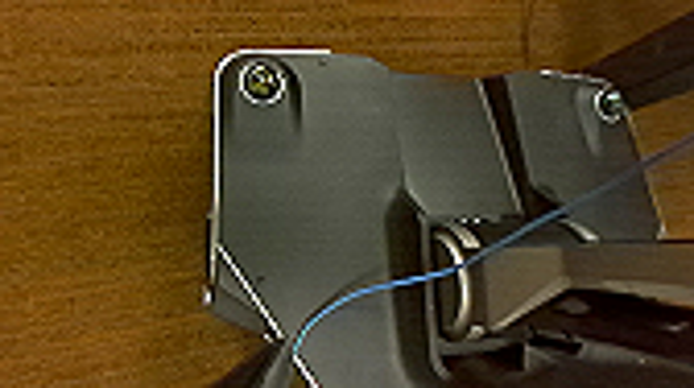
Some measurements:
(1) Please report the distance between the lens and the spot at pixel (175, 163).
Solution: 0.695m
(2) how far away is the spot at pixel (237, 208) from the camera in this shot
Solution: 0.412m
(3) Camera distance of the spot at pixel (638, 233)?
Solution: 0.581m
(4) The spot at pixel (237, 208) to the spot at pixel (638, 233), how far?
Solution: 0.598m
(5) Tell me how far it is between the spot at pixel (444, 266) and the spot at pixel (121, 167).
Solution: 0.597m
